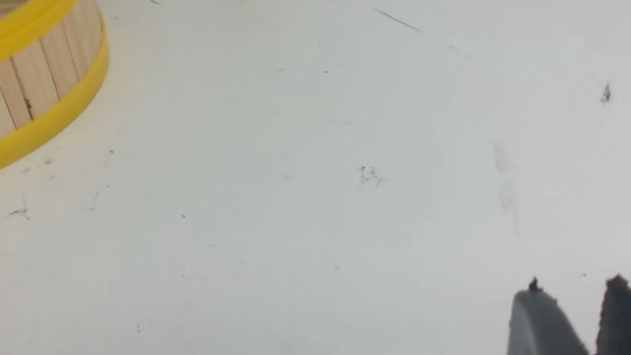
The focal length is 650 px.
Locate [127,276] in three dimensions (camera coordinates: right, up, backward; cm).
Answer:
(-7.8, -4.1, -27.1)

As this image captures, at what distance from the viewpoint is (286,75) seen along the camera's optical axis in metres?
0.378

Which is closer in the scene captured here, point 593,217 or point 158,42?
point 593,217

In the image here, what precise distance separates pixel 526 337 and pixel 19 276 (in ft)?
0.766

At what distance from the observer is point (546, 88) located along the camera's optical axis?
0.370 metres

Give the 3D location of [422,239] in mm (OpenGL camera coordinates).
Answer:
(47, -27, -286)

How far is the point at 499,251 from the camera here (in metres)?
0.281

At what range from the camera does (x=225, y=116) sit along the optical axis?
349 millimetres

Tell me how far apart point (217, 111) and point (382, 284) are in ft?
0.462

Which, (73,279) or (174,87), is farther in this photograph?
(174,87)

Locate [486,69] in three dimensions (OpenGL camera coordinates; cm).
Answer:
(10.0, 6.3, -38.3)

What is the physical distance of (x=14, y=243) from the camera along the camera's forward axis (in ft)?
0.932

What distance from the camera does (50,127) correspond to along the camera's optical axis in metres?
0.332

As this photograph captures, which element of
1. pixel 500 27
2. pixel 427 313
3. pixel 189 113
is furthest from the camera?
pixel 500 27

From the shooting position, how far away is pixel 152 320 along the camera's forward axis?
0.839 feet

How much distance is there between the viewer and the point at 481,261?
27.8 cm

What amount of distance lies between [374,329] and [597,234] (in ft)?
0.369

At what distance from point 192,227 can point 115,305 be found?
0.049 m

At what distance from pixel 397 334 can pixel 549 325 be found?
0.524 feet

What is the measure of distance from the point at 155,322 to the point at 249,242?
5.3 centimetres

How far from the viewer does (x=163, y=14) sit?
16.82 inches

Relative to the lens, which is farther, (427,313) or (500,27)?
(500,27)

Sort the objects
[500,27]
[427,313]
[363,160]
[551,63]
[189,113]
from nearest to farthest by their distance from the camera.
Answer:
[427,313]
[363,160]
[189,113]
[551,63]
[500,27]
